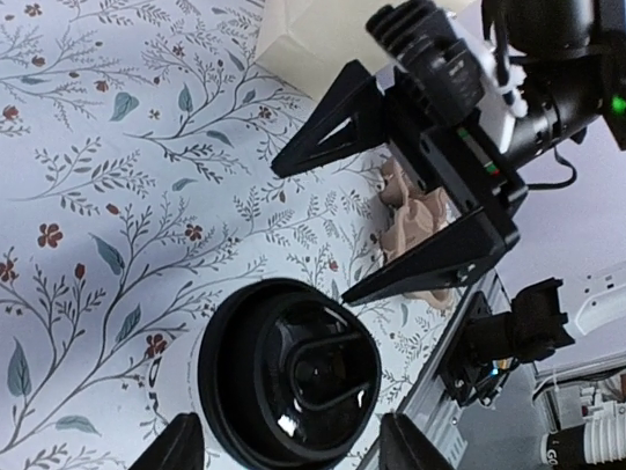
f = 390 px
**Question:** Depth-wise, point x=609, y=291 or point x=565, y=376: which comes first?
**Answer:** point x=609, y=291

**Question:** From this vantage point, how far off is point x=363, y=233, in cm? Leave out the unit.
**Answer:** 42.1

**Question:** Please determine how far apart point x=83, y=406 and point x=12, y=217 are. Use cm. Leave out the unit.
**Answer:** 12.0

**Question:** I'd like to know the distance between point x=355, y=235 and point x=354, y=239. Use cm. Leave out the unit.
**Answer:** 0.4

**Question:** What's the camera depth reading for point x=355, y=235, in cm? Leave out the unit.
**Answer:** 41.0

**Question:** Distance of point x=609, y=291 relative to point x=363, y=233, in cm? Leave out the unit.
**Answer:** 28.9

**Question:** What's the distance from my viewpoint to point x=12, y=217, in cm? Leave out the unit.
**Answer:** 18.8

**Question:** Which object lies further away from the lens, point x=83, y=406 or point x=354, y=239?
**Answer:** point x=354, y=239

